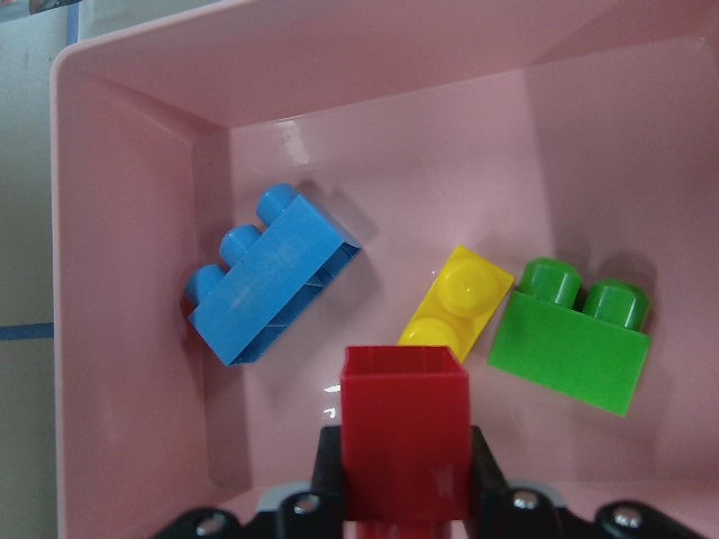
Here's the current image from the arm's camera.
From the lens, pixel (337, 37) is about 24 cm away.
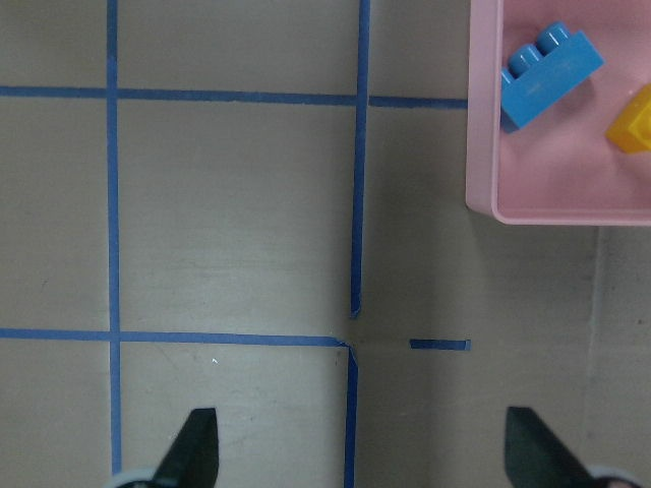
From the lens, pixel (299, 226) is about 47 cm away.
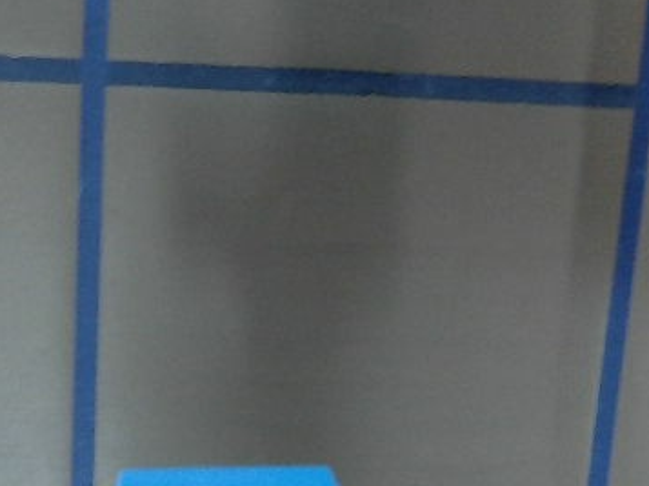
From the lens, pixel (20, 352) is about 37 cm away.
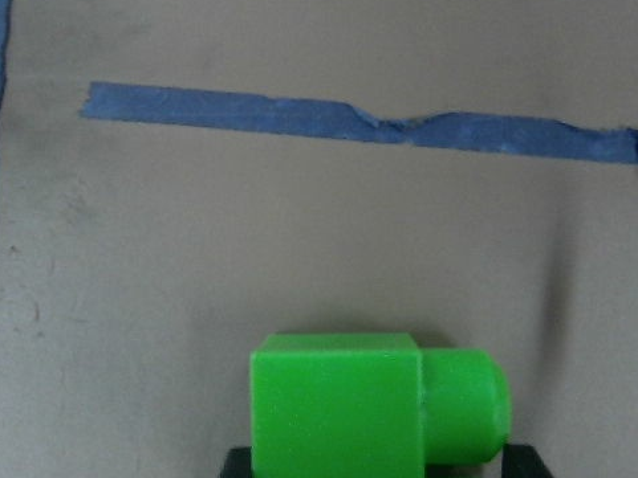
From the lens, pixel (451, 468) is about 16 cm away.
